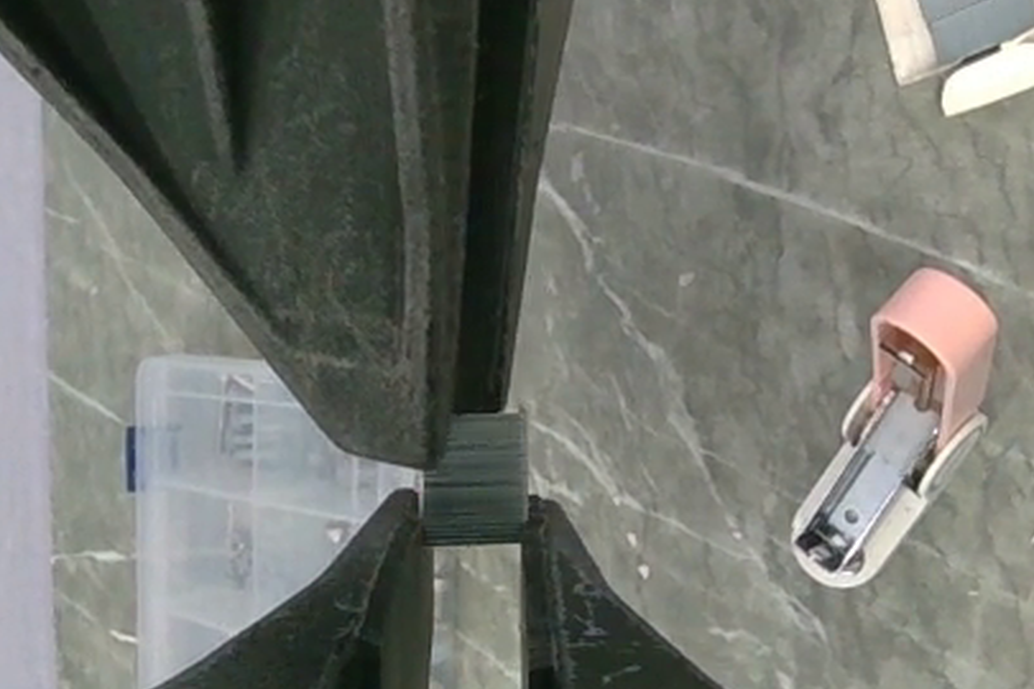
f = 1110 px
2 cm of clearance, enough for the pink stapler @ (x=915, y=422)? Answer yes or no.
no
